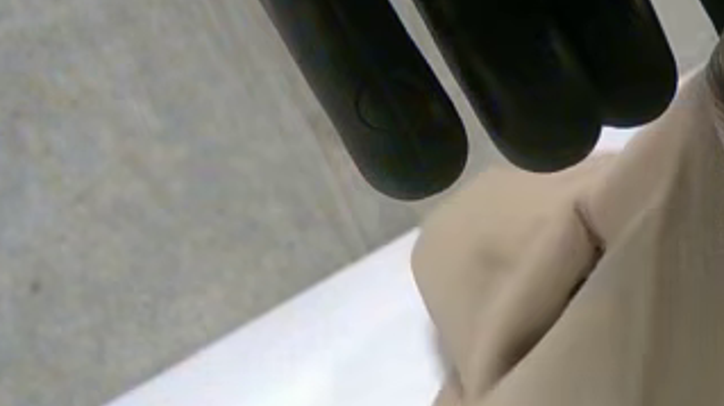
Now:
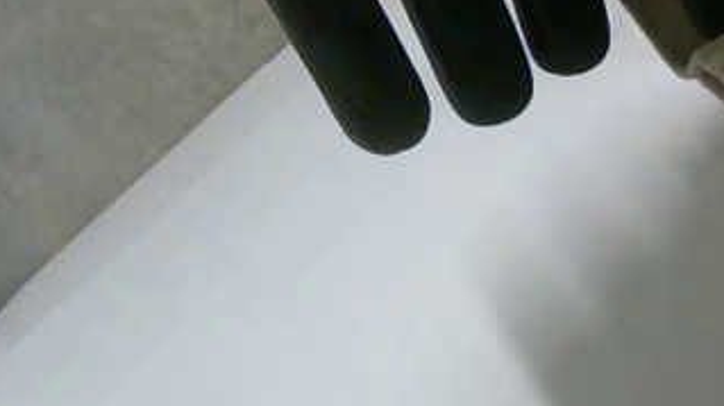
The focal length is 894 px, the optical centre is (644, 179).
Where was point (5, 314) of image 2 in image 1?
out of view
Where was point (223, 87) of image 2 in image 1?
out of view
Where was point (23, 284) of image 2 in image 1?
out of view
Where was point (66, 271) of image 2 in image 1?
out of view
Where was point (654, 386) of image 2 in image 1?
out of view
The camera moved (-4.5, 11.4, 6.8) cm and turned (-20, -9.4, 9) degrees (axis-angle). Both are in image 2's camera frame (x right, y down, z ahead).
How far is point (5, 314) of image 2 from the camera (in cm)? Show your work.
Same point in image 1: out of view, so can't triangulate
Estimated depth ≈ 60.9 cm
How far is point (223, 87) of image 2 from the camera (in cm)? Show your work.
Same point in image 1: out of view, so can't triangulate
Estimated depth ≈ 65.3 cm
